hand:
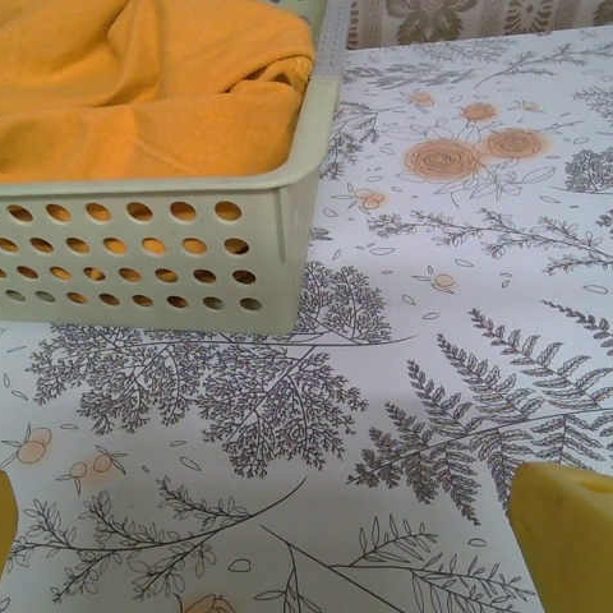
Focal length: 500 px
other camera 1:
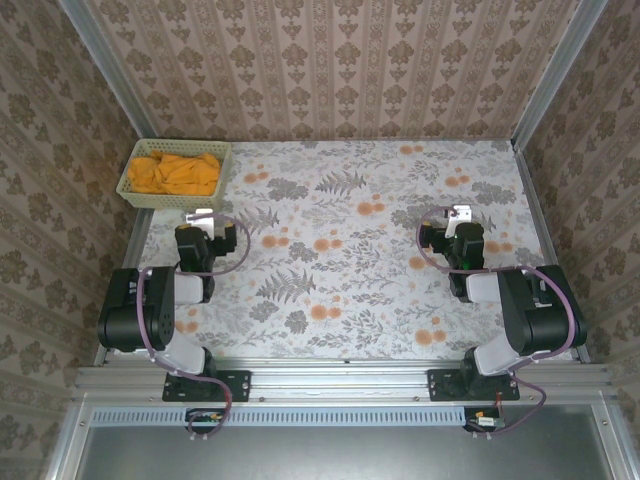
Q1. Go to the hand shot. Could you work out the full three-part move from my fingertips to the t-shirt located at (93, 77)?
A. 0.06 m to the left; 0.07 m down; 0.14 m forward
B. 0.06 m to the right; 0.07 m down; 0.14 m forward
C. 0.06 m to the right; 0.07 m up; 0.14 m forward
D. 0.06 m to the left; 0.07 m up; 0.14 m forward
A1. D.

